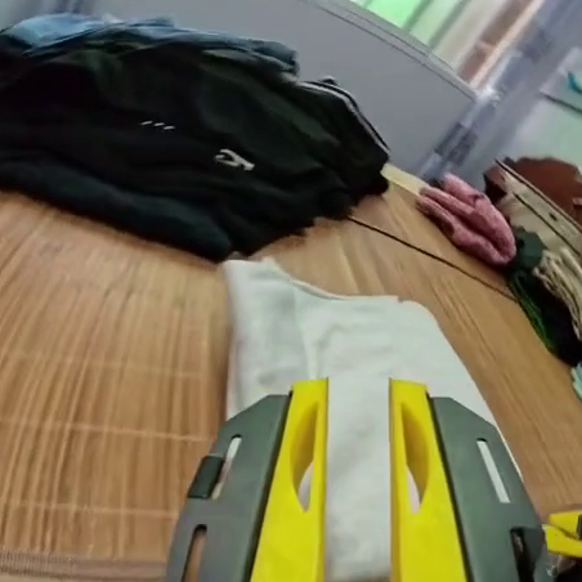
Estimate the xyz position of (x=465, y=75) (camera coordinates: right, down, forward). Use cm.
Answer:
(140.7, -201.4, 279.5)

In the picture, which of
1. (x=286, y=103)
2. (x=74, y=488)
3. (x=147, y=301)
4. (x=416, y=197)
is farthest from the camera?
(x=416, y=197)

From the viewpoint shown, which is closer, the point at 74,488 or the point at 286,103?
the point at 74,488

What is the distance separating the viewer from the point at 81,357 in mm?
405

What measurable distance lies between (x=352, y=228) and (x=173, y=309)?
2.263ft

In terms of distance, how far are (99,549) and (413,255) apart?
43.90 inches

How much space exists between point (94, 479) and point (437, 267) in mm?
1124

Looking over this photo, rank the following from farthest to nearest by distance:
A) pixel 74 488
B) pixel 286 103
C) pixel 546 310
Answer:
pixel 546 310
pixel 286 103
pixel 74 488

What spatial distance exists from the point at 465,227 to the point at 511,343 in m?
0.666

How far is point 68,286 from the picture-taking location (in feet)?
1.605

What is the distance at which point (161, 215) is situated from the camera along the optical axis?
644mm

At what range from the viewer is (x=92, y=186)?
650 millimetres

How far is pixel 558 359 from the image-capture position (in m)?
1.114

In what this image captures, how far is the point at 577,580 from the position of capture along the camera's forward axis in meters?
0.388

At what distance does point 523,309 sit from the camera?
4.374ft

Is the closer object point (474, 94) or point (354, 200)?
point (354, 200)

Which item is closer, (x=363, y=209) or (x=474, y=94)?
(x=363, y=209)

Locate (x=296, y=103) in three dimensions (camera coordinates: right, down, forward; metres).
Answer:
(0.000, -0.542, 1.012)

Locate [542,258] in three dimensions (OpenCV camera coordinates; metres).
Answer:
(1.054, -0.199, 1.340)

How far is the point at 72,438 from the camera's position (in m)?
0.319

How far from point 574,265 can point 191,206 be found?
4.464 feet

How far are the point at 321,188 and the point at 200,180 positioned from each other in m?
0.352

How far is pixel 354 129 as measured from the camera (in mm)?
1156
